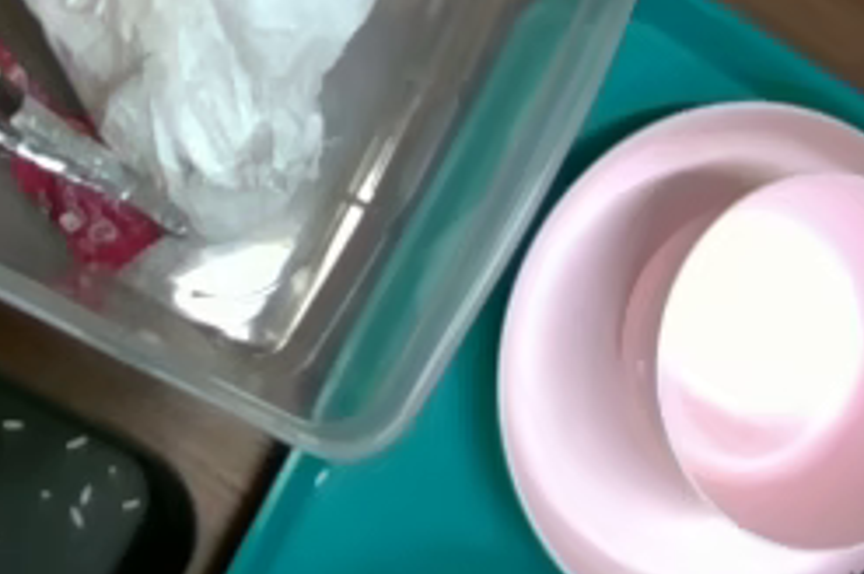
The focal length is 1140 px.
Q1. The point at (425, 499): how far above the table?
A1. 0.000 metres

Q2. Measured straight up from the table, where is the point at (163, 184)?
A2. 0.039 metres

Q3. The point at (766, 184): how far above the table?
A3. 0.018 metres

